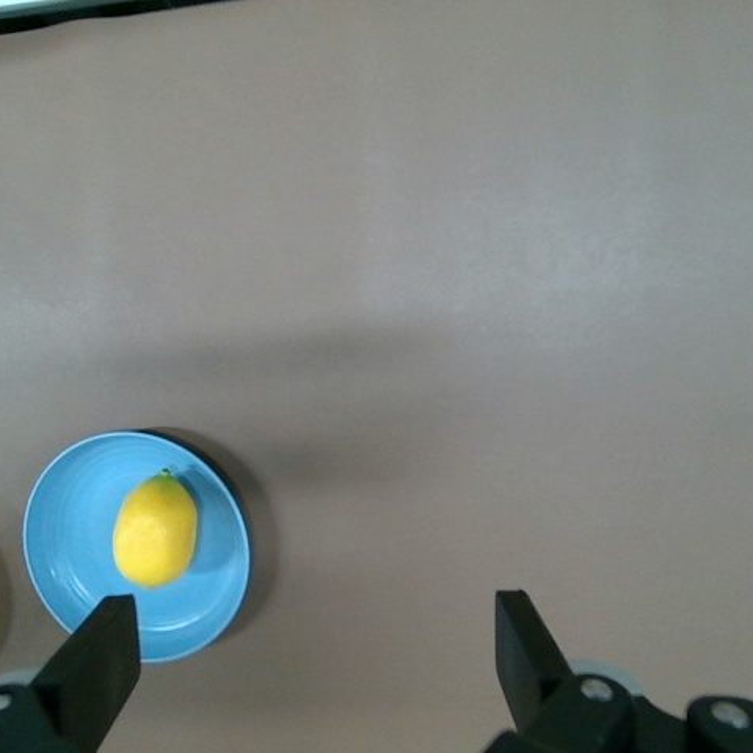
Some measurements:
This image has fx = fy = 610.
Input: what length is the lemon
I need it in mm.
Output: about 85 mm
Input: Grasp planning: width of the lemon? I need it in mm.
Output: about 60 mm
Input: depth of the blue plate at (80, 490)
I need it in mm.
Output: about 516 mm
